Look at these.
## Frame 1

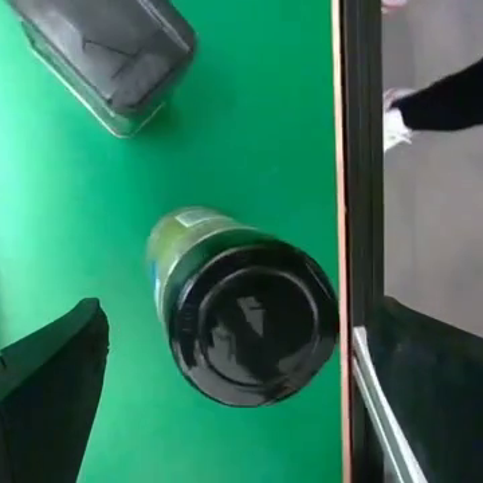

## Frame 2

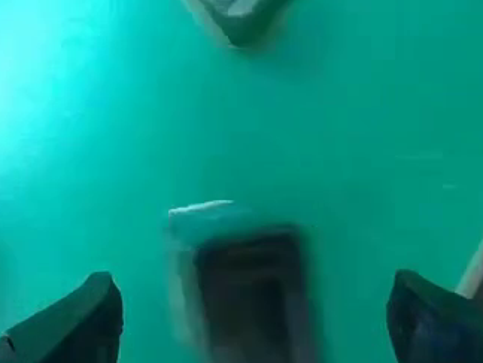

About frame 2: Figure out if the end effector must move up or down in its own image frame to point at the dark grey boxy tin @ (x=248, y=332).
Down.
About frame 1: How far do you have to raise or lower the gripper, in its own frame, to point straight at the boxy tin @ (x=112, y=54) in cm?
Up by 6.3 centimetres.
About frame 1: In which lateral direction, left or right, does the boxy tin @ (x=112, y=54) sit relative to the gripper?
Left.
